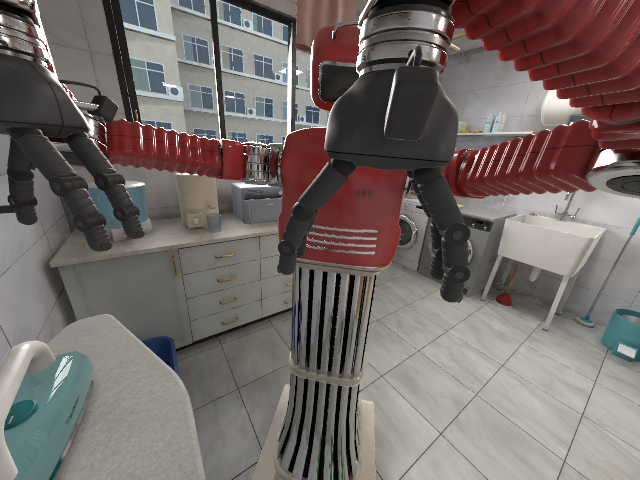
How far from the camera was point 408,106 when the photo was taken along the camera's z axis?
0.330 feet

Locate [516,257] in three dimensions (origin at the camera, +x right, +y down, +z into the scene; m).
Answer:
(1.753, 0.156, 2.128)

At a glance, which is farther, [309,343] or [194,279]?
[194,279]

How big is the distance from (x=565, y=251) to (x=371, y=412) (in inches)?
76.46

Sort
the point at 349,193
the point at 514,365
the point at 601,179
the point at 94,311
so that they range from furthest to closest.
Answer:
1. the point at 514,365
2. the point at 94,311
3. the point at 349,193
4. the point at 601,179

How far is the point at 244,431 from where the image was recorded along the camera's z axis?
1197mm

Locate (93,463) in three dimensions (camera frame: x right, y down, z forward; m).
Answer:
(-0.340, 0.336, 0.358)

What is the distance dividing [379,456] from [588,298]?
2510mm

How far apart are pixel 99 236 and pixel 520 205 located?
3288 mm

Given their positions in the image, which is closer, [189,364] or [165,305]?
[165,305]

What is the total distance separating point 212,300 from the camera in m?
1.59

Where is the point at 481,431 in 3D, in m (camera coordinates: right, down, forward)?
(0.854, 1.012, 1.261)

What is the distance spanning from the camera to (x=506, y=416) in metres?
1.34

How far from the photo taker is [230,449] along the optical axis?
112.3cm

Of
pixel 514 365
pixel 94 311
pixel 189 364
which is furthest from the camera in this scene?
pixel 514 365

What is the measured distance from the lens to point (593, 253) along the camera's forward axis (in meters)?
2.15

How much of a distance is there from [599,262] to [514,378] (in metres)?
1.50

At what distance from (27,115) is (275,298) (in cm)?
178.6

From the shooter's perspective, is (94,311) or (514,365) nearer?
(94,311)

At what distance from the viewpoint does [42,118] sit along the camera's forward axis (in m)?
0.20

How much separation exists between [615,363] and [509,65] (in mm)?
2771

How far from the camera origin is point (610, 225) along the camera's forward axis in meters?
2.04

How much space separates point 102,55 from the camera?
135.7cm
